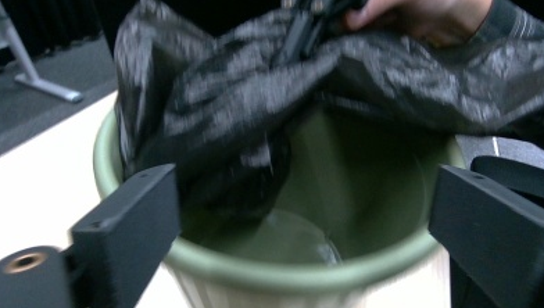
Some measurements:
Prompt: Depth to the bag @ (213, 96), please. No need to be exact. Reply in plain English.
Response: The distance from the camera to the bag @ (213, 96) is 7 inches.

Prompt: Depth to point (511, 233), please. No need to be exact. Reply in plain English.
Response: The distance from the camera to point (511, 233) is 3 inches.

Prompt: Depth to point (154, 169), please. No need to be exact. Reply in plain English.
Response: The distance from the camera to point (154, 169) is 4 inches.

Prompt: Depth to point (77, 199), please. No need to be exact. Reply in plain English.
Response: The distance from the camera to point (77, 199) is 15 inches.

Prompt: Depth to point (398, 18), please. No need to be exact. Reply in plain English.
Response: The distance from the camera to point (398, 18) is 9 inches.

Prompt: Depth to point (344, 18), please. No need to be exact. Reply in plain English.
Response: The distance from the camera to point (344, 18) is 7 inches.

